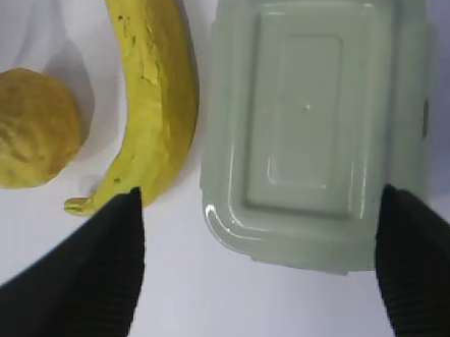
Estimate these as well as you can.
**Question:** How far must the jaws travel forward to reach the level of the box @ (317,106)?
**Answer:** 111 millimeters

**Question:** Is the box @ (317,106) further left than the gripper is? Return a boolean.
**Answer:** False

